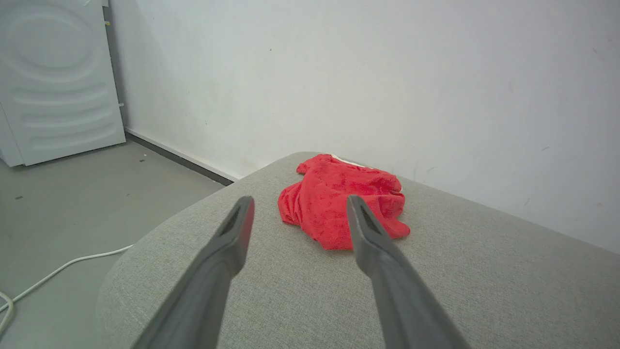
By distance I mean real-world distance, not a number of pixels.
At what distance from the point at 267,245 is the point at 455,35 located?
22.74 inches

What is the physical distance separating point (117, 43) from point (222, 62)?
697 mm

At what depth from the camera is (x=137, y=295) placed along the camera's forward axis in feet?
0.742

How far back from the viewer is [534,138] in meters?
0.499

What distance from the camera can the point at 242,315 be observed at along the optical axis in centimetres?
21.7

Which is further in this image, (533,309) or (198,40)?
(198,40)

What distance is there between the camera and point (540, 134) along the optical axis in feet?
1.613

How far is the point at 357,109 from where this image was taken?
670mm

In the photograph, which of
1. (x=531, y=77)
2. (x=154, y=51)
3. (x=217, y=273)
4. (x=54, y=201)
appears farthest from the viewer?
(x=154, y=51)

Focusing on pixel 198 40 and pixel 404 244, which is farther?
pixel 198 40

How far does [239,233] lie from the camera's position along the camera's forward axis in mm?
81

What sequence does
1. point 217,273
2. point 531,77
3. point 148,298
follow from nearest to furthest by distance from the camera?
point 217,273 < point 148,298 < point 531,77

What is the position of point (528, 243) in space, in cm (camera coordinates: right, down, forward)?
(33.0, 10.8, 34.4)

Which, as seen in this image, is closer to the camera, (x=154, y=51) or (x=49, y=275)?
(x=49, y=275)

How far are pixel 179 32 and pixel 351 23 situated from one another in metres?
0.675

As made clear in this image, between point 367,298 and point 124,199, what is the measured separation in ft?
3.319

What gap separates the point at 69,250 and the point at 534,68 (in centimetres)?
124.1

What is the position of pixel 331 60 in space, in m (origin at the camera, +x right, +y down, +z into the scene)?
(0.064, -0.304, 0.654)

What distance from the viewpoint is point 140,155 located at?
123.1cm

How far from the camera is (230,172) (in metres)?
1.034

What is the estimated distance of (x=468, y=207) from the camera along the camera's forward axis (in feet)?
1.384

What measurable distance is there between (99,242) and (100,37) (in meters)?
0.887

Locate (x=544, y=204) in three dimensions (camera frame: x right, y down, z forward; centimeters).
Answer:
(55.1, 7.7, 53.3)
